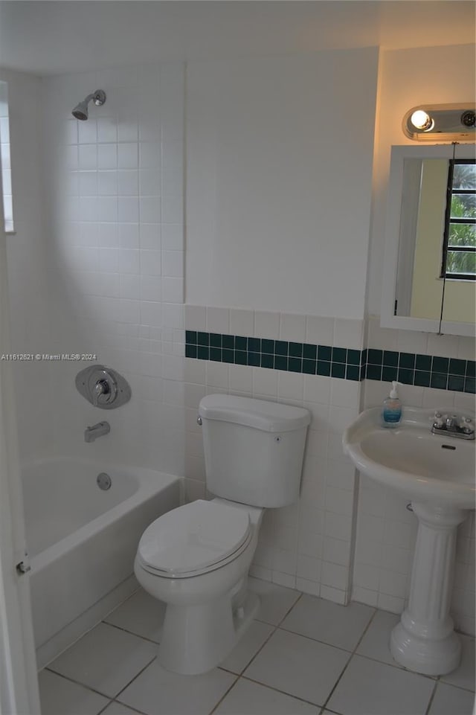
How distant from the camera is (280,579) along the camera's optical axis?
112 inches

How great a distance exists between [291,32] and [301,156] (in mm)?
464

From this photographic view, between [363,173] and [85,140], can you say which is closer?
[363,173]

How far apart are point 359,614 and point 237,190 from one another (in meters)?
1.81

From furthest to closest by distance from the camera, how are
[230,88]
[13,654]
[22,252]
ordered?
[22,252], [230,88], [13,654]

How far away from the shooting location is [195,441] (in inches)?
115

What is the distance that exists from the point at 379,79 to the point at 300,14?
1.63 feet

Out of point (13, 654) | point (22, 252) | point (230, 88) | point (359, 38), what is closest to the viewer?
point (13, 654)

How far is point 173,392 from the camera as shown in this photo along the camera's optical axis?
9.60 feet

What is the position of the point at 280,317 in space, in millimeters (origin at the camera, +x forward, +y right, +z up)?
(2607, 171, 163)

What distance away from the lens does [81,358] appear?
314cm

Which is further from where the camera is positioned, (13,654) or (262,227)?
(262,227)

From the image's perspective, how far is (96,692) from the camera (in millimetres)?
2215

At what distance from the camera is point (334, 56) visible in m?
2.33

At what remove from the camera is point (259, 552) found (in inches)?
113

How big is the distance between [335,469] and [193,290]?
3.17ft

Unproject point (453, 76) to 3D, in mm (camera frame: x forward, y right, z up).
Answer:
(2197, 738, 963)

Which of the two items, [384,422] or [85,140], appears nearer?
[384,422]

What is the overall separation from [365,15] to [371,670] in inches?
86.8

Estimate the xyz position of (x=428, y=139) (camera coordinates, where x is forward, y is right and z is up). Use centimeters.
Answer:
(225, 67, 77)

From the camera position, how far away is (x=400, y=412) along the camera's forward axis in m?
2.42

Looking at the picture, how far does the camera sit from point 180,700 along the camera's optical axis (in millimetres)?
2182

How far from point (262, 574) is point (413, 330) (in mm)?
1327
